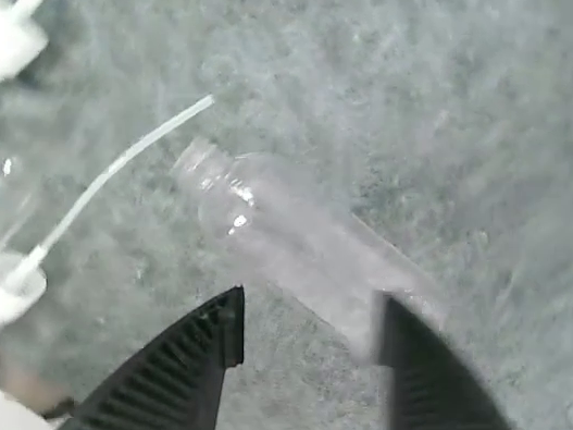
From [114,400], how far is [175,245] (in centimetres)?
11.5

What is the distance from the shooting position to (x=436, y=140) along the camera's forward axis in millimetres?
198

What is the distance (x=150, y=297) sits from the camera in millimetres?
208

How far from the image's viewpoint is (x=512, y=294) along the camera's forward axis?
8.69 inches

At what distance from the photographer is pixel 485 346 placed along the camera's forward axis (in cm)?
22.8

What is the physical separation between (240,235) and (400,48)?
9.6 cm

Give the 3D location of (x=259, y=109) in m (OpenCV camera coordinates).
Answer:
(-0.010, -0.040, 0.189)

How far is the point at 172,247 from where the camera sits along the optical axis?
202 mm

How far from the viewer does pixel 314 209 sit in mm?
202

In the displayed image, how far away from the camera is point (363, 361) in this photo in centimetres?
22.6

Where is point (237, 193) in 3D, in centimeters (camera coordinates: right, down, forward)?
(-2.0, -0.9, 19.7)

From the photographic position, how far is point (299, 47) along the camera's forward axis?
185 millimetres

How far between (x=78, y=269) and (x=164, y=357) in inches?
4.52

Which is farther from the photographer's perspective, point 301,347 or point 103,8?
point 301,347

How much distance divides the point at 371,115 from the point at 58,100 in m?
0.118

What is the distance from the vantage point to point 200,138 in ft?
0.626

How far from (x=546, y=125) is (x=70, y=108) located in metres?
0.186

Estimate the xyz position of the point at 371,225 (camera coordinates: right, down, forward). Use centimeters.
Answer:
(3.6, 0.5, 20.6)

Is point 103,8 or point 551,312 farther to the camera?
point 551,312

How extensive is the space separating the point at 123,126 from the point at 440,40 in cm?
12.5
